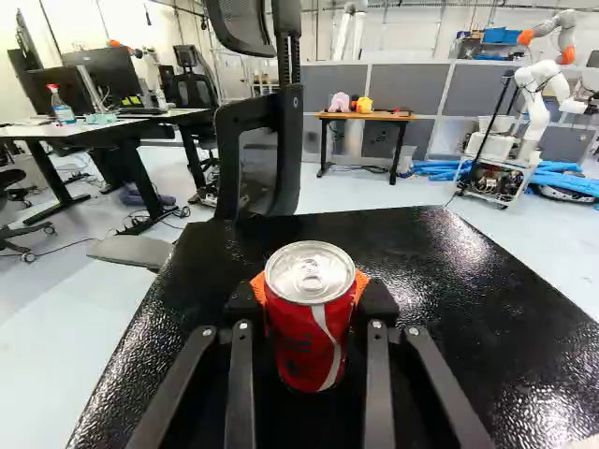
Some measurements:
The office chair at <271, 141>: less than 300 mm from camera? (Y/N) N
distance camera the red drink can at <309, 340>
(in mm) 136 mm
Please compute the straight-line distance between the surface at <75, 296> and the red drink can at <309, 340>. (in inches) 68.1 in
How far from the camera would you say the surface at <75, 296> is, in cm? 122.6 cm
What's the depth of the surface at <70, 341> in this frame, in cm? 100.3 cm
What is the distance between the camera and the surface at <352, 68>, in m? 2.474 m
